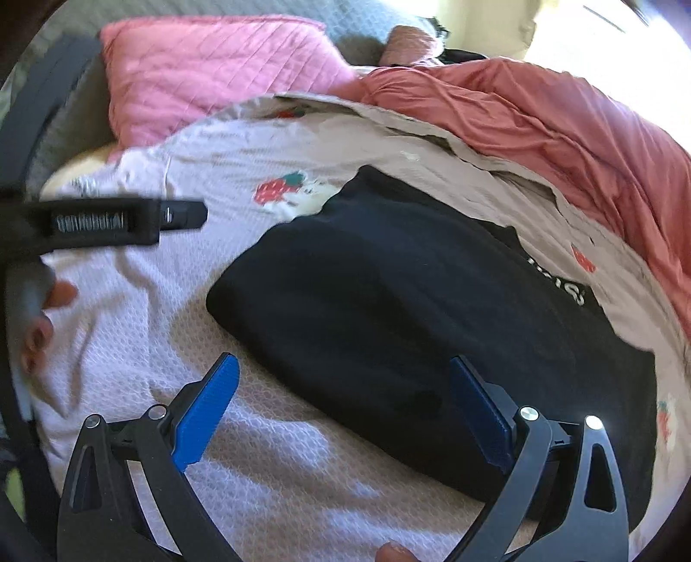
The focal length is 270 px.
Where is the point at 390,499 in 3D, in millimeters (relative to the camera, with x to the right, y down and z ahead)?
(21, 98, 90)

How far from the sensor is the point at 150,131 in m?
0.33

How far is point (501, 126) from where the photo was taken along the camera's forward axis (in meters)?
0.39

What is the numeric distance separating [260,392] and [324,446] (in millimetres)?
41

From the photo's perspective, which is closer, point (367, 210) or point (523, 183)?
point (367, 210)

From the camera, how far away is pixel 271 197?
0.26 meters

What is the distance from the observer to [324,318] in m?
0.14

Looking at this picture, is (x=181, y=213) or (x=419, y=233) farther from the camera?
(x=419, y=233)

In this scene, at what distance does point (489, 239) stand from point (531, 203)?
23.7 centimetres

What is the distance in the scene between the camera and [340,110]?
0.43 metres

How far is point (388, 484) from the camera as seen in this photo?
0.313 ft

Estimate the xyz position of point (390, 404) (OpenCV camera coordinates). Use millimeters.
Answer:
(22, 58, 117)

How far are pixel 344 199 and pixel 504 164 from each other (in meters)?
0.38

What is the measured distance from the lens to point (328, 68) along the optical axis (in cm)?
52.7

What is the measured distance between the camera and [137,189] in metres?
0.23

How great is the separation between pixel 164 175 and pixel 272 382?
0.31 metres

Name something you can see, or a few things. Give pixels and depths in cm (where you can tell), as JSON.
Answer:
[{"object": "rust-red duvet", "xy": [562, 126]}, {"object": "folded black garment", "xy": [410, 320], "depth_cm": 14.1}]

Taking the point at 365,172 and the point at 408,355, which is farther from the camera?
the point at 365,172
